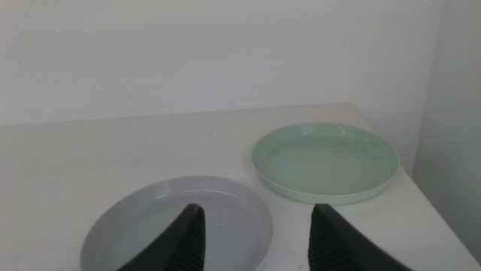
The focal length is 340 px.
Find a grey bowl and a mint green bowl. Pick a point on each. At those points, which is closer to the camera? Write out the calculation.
Grey bowl: pixel (150, 225), depth ≈ 36.8 cm
Mint green bowl: pixel (324, 161), depth ≈ 46.3 cm
Depths: 36.8 < 46.3
Closer: grey bowl
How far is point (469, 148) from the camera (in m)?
0.525
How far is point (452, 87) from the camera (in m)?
0.558
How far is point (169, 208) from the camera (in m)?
0.393
